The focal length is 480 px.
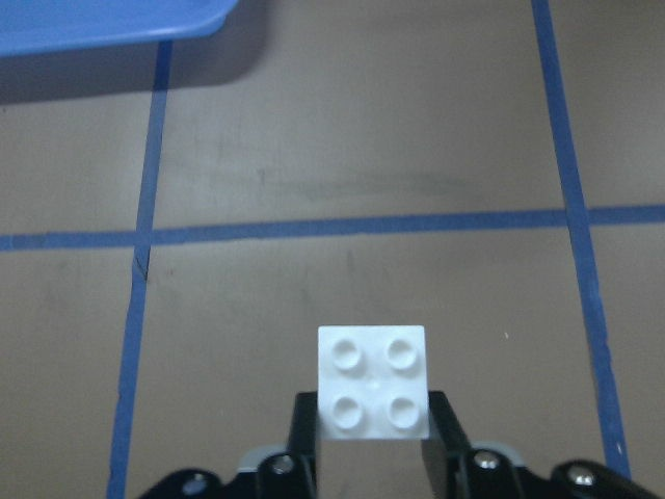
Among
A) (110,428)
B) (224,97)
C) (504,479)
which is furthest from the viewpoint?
(224,97)

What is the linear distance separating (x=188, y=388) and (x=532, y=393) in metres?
0.172

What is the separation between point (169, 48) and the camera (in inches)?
12.55

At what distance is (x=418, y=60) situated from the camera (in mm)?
292

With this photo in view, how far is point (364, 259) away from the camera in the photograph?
259 mm

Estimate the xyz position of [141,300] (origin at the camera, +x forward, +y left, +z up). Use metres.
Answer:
(0.268, 0.110, -0.031)

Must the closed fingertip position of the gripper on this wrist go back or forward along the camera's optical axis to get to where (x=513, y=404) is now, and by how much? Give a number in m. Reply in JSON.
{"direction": "forward", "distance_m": 0.068}

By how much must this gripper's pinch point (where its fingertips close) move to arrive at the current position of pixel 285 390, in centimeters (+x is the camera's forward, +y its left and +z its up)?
(8.4, 3.8, -1.3)

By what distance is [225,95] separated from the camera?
0.991 feet

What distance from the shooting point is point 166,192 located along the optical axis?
0.287 m

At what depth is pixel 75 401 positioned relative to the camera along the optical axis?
256 millimetres

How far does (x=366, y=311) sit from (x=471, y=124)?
0.123 meters

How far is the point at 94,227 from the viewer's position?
0.286 meters

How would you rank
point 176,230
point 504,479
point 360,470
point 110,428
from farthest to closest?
point 176,230 → point 110,428 → point 360,470 → point 504,479

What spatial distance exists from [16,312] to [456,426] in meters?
0.262

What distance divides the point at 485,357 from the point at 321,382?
12.5 centimetres

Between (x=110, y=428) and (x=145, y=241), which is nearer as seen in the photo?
(x=110, y=428)

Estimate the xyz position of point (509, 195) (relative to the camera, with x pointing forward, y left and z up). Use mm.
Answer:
(258, -92, 27)

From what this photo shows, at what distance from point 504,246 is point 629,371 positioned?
0.267 feet

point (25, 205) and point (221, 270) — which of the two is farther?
point (25, 205)

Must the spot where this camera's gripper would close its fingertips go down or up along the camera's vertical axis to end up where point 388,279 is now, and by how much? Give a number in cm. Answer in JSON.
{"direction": "up", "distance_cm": 4.3}

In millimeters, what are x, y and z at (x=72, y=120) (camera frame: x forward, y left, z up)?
(312, 174, 82)

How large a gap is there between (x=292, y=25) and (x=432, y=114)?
0.370 ft

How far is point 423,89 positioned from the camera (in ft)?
0.935

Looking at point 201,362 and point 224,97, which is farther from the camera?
point 224,97

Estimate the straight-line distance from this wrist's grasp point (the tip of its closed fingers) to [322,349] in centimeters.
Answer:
3.9

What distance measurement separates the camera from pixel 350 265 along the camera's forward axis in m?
0.259
